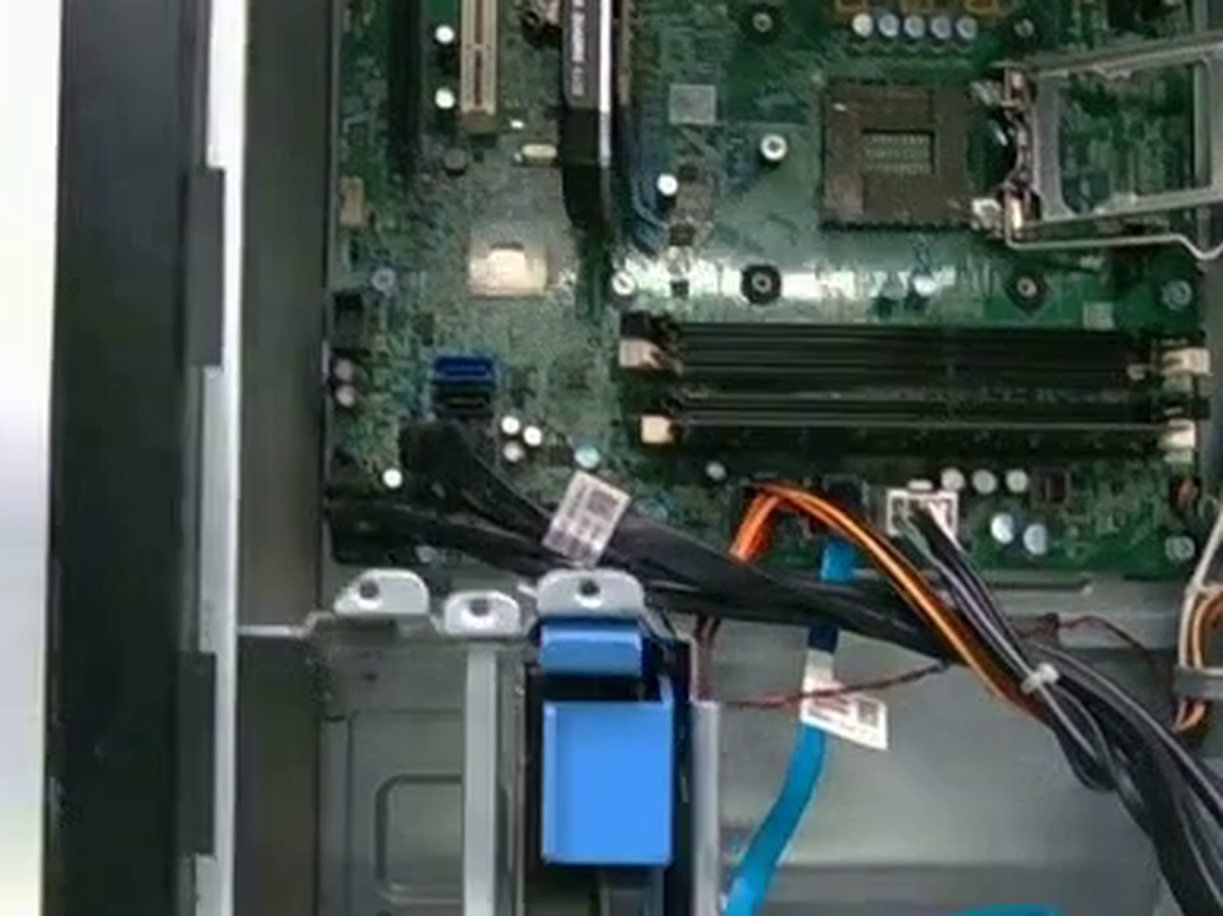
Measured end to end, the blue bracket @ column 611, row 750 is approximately 40 mm.
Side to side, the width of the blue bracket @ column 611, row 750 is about 22 mm.
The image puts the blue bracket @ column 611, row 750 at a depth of 206 mm.
